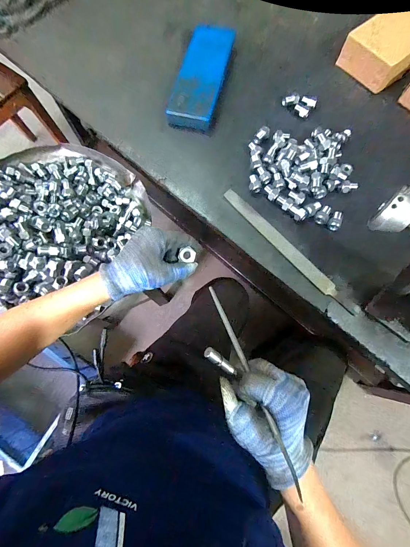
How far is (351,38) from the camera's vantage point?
52.9 centimetres

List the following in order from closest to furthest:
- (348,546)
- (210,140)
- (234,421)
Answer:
(234,421) < (348,546) < (210,140)

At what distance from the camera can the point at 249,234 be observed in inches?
18.50

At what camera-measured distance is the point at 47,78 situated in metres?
0.58

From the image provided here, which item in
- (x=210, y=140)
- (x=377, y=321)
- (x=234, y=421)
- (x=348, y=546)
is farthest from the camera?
(x=210, y=140)

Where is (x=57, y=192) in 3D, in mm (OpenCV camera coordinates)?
(-274, -150, 484)

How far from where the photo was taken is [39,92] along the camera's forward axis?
2.592 feet

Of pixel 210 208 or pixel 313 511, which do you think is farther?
pixel 210 208

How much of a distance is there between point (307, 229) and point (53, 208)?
1.525ft

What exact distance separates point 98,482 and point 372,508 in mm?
1055

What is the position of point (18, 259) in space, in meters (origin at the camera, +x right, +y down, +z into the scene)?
(-0.311, -0.023, 0.433)

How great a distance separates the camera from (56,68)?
58.5 centimetres

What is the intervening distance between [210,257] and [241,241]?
0.59m

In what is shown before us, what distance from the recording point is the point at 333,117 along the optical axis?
0.55 meters

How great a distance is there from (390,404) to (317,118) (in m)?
0.93

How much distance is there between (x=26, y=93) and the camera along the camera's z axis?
0.76 m

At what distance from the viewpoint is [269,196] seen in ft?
1.54

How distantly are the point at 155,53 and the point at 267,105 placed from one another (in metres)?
0.28

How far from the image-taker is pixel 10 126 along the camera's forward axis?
1126 millimetres

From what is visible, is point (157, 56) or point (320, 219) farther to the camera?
point (157, 56)

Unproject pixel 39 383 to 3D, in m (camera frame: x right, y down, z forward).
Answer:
(-0.574, 0.383, 0.904)

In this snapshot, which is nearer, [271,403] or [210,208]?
[271,403]

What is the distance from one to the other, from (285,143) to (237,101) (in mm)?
153
